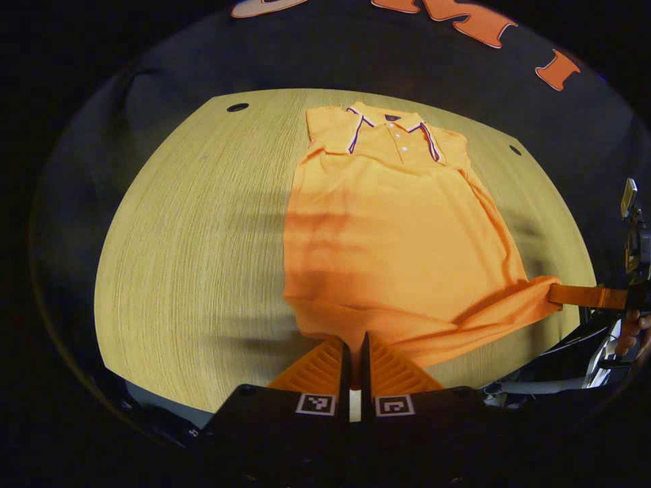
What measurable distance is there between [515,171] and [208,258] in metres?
0.689

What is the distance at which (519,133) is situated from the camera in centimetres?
48.1

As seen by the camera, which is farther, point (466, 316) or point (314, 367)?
point (466, 316)

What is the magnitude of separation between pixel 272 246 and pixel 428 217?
0.200 m

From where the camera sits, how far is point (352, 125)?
1.194 ft

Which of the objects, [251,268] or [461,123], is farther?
[461,123]

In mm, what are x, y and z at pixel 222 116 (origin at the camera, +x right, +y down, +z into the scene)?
(-261, -343, 393)

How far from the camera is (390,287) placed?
0.700 feet

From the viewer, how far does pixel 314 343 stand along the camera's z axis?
188 mm

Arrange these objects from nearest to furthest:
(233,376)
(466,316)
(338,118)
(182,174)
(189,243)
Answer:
(233,376) < (466,316) < (189,243) < (182,174) < (338,118)

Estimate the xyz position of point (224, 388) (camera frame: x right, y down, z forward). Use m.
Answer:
(-0.111, 0.163, 0.155)

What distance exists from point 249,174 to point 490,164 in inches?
19.84

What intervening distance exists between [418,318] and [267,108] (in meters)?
0.560

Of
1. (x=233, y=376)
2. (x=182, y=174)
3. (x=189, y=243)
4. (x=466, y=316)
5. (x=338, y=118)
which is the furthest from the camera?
(x=338, y=118)

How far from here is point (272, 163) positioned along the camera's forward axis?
0.302 metres

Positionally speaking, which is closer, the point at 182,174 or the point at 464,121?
the point at 182,174

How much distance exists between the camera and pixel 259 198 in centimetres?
26.8

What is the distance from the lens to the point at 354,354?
12.5 centimetres

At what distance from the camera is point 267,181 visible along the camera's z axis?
0.282 meters

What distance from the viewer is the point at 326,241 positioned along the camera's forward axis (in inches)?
9.37

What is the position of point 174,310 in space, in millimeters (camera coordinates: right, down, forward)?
(-173, 82, 190)

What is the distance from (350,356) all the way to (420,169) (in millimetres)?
322

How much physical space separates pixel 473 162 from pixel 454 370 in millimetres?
446
